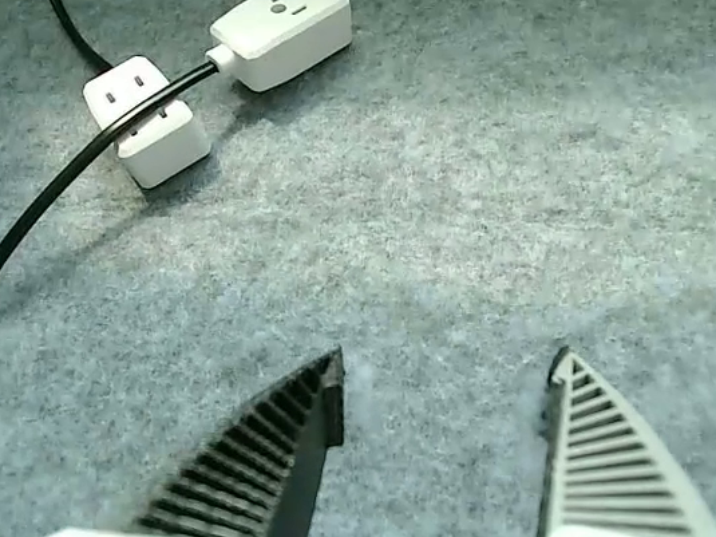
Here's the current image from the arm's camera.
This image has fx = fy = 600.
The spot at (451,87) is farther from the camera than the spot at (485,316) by 1.7 in.
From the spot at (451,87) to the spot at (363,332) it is 4.0 in.
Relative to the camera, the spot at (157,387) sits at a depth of 7.4 in.
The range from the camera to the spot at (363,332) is 7.3 in.
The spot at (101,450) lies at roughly 7.2 in from the camera.
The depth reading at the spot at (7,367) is 7.9 in.
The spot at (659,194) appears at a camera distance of 7.5 in.
